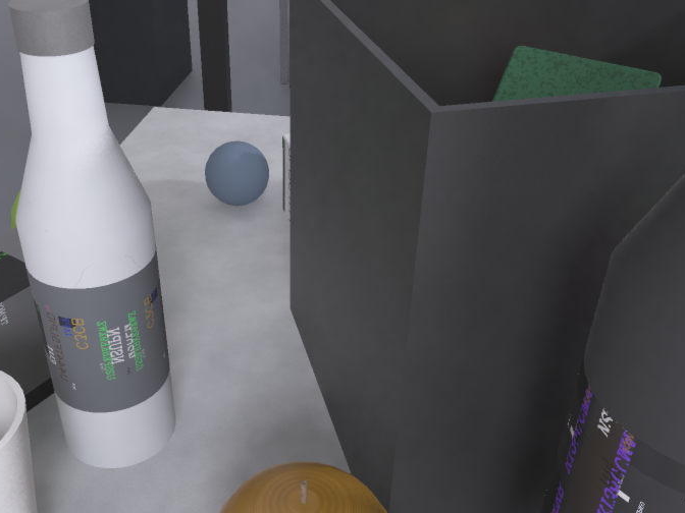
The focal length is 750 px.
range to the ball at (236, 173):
59cm
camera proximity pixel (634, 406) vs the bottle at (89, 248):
Pixel (634, 406)
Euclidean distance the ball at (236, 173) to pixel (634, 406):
43cm
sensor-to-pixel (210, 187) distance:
61cm
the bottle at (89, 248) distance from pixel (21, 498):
11cm
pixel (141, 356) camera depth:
36cm
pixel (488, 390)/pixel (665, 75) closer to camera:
Pixel (488, 390)
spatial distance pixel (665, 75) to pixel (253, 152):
30cm
